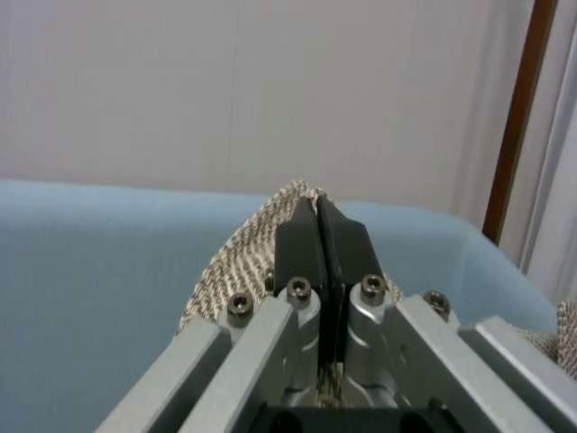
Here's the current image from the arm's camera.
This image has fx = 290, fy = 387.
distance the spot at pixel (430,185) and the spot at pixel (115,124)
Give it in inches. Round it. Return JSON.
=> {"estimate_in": 32}
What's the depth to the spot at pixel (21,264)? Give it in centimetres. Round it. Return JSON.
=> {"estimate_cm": 43}
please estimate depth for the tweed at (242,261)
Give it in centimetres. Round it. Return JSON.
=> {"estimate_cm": 15}
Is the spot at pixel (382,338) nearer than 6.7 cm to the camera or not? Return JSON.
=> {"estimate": false}
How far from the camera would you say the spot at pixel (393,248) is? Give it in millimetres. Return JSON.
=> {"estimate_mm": 674}
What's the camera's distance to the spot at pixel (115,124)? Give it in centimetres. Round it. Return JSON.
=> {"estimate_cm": 56}
